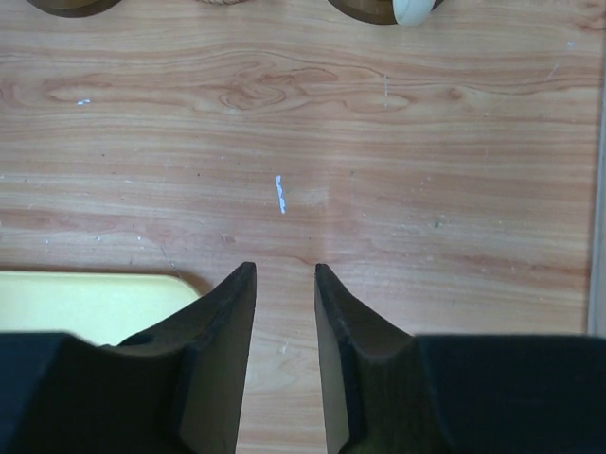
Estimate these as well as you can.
The Euclidean distance from the surface at (14, 135) to the surface at (167, 70) measures 121 mm.
The surface at (72, 240) appears at a camera distance of 260 mm.
The estimated distance from the surface at (327, 39) to the surface at (302, 437) is 276 mm.
The camera sees the surface at (406, 226) at a depth of 250 mm.
